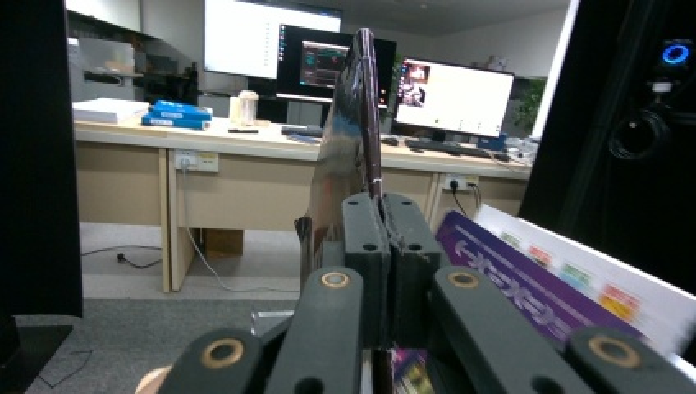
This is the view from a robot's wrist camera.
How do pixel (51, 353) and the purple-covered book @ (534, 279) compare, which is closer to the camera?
The purple-covered book @ (534, 279) is nearer the lens.
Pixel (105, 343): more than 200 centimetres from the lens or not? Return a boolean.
False
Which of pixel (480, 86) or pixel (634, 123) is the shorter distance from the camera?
Going with pixel (634, 123).
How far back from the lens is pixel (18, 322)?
I'd estimate 129 centimetres.
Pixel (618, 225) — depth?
It's about 131 centimetres away.
